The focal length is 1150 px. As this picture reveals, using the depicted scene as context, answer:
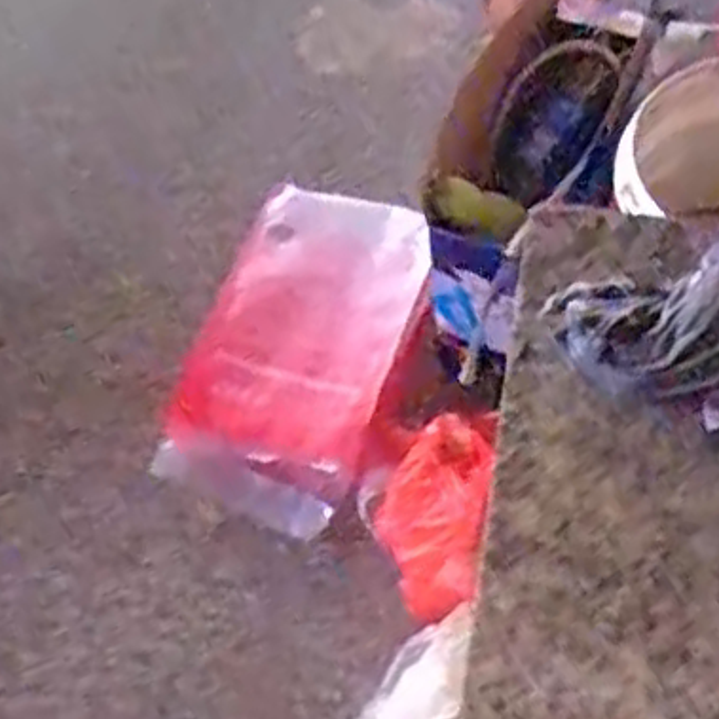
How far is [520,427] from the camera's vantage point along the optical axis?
55.7 centimetres

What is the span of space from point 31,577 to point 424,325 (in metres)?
0.54

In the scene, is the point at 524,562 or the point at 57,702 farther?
the point at 57,702

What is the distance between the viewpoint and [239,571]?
1.32 m

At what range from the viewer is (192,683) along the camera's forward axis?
4.176 ft

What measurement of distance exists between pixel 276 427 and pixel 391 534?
0.689 feet

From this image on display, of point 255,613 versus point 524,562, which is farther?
point 255,613

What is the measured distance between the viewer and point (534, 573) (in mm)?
515

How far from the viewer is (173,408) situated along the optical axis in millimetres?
1406

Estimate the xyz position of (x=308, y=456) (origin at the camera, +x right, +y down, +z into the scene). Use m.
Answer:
(-0.060, 0.114, 1.364)

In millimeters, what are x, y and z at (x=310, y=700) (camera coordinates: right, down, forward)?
(-52, 366, 1243)

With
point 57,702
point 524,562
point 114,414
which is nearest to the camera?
point 524,562

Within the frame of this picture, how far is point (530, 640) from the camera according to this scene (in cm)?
49.6

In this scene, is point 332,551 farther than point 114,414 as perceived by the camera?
No

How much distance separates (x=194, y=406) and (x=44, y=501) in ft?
0.68

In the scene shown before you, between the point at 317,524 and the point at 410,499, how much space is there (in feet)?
0.42

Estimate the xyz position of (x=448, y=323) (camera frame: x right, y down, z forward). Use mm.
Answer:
(106, -43, 1355)

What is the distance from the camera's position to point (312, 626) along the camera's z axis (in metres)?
1.27

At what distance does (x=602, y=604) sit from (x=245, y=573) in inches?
33.79

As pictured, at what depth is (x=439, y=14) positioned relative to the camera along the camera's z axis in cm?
193.3

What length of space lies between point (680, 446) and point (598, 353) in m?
0.06

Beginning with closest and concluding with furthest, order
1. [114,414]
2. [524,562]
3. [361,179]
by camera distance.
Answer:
[524,562] < [114,414] < [361,179]

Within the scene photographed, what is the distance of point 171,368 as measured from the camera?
56.49 inches
